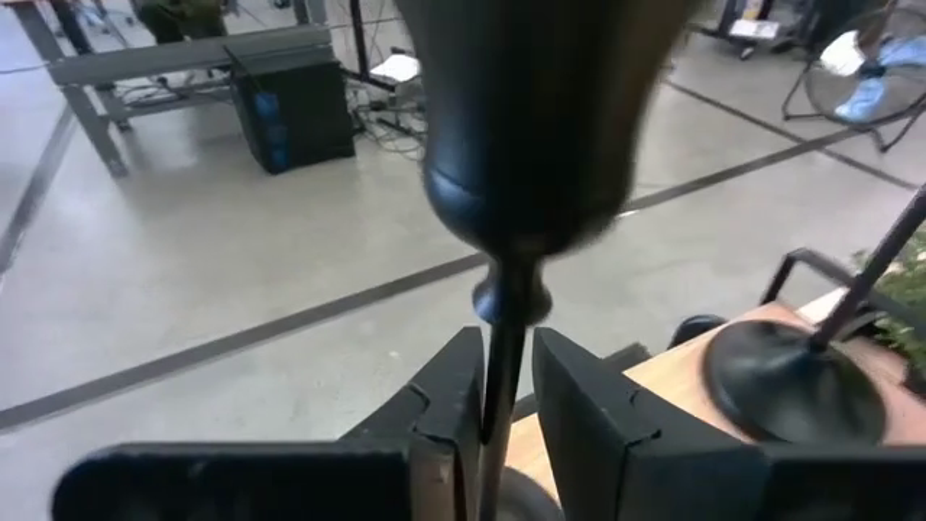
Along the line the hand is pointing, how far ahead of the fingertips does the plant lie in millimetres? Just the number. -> 142
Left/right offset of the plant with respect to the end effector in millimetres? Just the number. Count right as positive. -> 230
